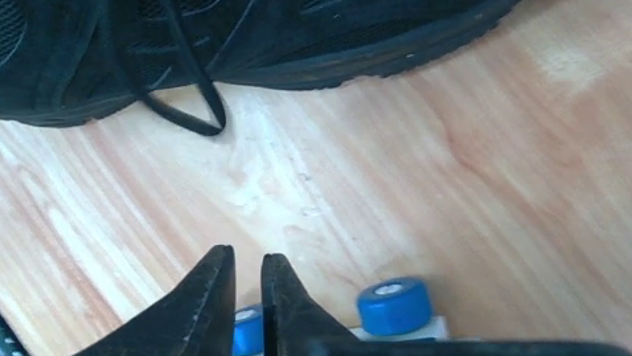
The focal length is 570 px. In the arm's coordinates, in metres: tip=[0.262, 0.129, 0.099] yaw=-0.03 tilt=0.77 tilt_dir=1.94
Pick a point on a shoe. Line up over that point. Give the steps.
Shoe: at (24, 0)
Where the gripper would land: (332, 200)
Offset right in the image ~ -0.060 m
Offset up in the image ~ 0.068 m
Image right, in the arm's axes = (cos(yaw), sin(yaw)) = (cos(-0.03), sin(-0.03)) = (1.000, -0.030)
Image up, in the arm's axes = (-sin(yaw), cos(yaw)) = (0.030, 1.000)
Move = offset right * image right + offset up * image up = -0.060 * (1.000, -0.030) + 0.068 * (0.030, 1.000) = (-0.058, 0.070) m
Target = tip + move = (0.262, 0.129) + (-0.058, 0.070) = (0.204, 0.199) m
Distance to move = sqrt((-0.058)**2 + 0.070**2) = 0.091 m
Lined up to begin with (within 0.02 m)? 0.091 >= 0.02, so no
